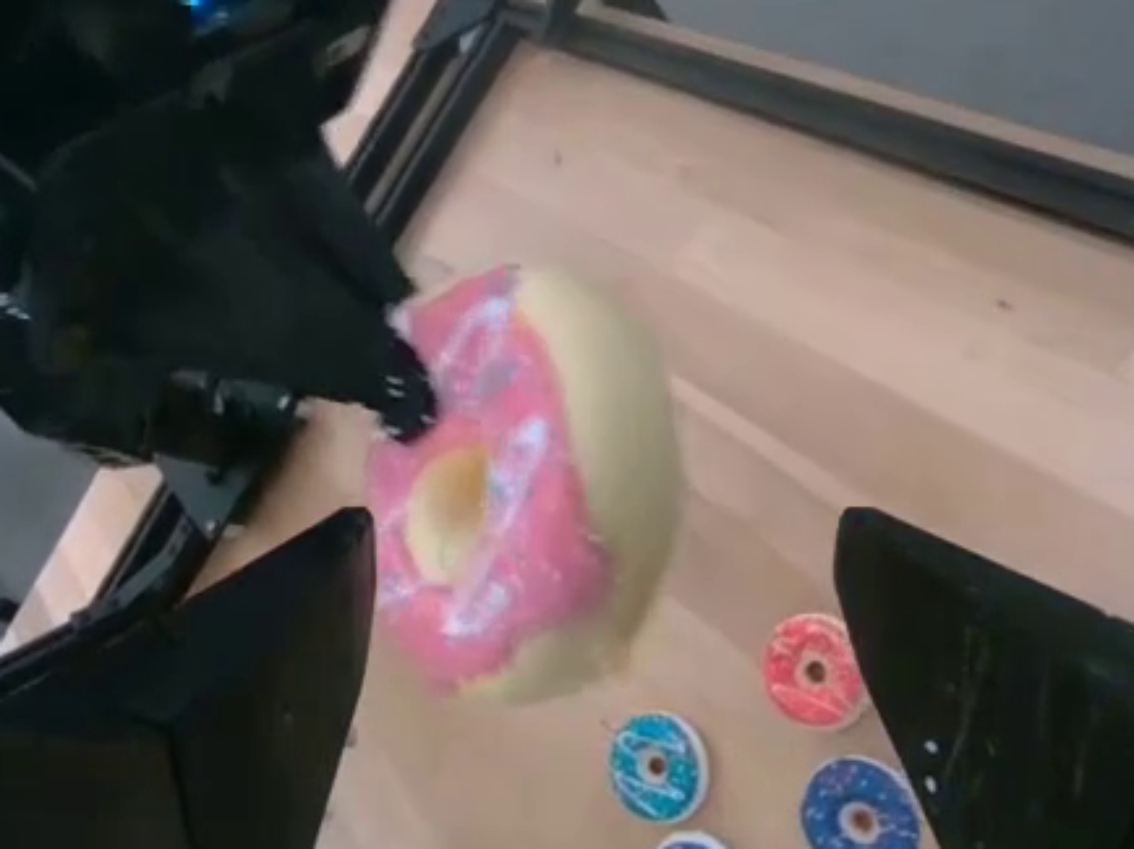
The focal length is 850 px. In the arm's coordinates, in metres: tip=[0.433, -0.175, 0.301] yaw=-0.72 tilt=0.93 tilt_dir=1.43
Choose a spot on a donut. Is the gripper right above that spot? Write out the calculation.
Donut: at (508, 518)
Spot straight below the gripper: (1011, 683)
Offset right in the picture ≈ -0.026 m
Offset up in the picture ≈ 0.009 m
Picture right, in the arm's axes = (cos(yaw), sin(yaw)) = (cos(-0.72), sin(-0.72)) = (0.752, -0.659)
Picture up, in the arm's axes = (-sin(yaw), cos(yaw)) = (0.659, 0.752)
Move = offset right × picture right + offset up × picture up = -0.026 × (0.752, -0.659) + 0.009 × (0.659, 0.752) = (-0.014, 0.024) m
Target = tip + move = (0.433, -0.175) + (-0.014, 0.024) = (0.419, -0.151) m
Distance to move = √((-0.014)² + 0.024²) = 0.028 m
Lined up (within 0.02 m)? 0.028 ≥ 0.02, so no
